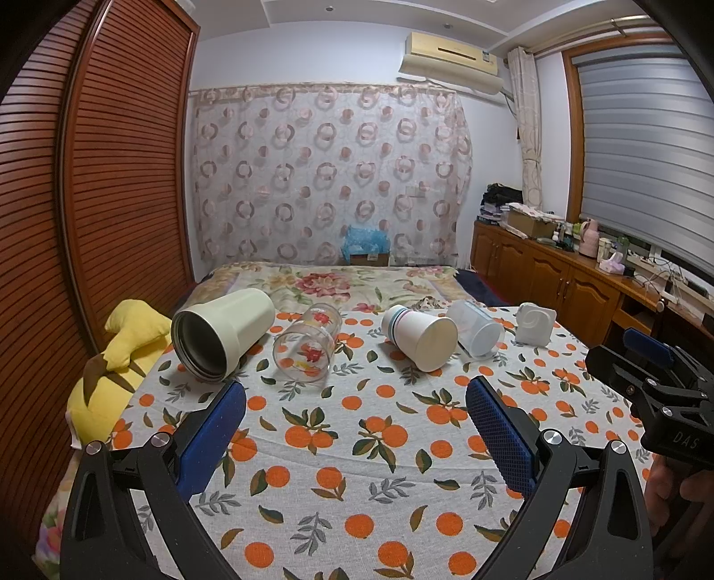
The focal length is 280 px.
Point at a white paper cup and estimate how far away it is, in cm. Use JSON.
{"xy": [427, 339], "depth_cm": 30.3}
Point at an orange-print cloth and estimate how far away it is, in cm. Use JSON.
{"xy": [368, 472], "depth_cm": 19.8}
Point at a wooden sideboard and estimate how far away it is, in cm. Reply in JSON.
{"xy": [534, 272], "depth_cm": 151.3}
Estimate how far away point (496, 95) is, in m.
1.730
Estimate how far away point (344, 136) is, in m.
1.851
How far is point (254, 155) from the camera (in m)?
1.813
